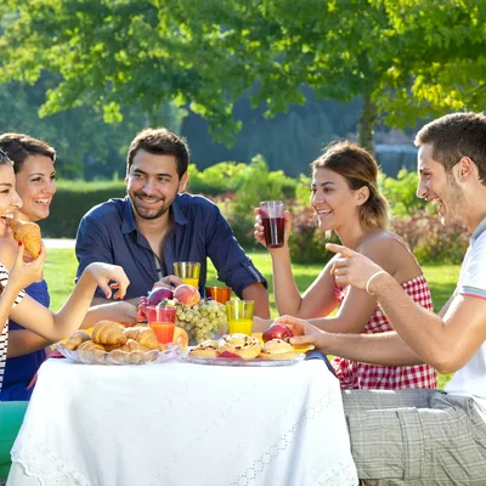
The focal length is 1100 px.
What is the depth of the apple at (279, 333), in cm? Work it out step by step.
Endpoints: (262, 335), (293, 333)
Physical size ≈ 12.0 cm
Apparent size = √((293 - 262)² + (335 - 333)²) = 31 px
Distance = focal length × physical size / apparent size = 1100 × 12.0 / 31 = 425.8 cm
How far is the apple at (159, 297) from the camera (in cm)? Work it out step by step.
Endpoints: (147, 301), (172, 291)
Physical size ≈ 11.3 cm
Apparent size = √((172 - 147)² + (301 - 291)²) = 27 px
Distance = focal length × physical size / apparent size = 1100 × 11.3 / 27 = 460.4 cm
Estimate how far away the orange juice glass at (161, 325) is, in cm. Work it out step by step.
Endpoints: (162, 305), (162, 344)
Physical size ≈ 15.0 cm
Apparent size = 344 - 305 = 39 px
Distance = focal length × physical size / apparent size = 1100 × 15.0 / 39 = 423.1 cm
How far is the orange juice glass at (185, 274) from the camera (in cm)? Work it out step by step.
Endpoints: (173, 271), (200, 271)
Physical size ≈ 12.2 cm
Apparent size = 200 - 173 = 27 px
Distance = focal length × physical size / apparent size = 1100 × 12.2 / 27 = 497.0 cm
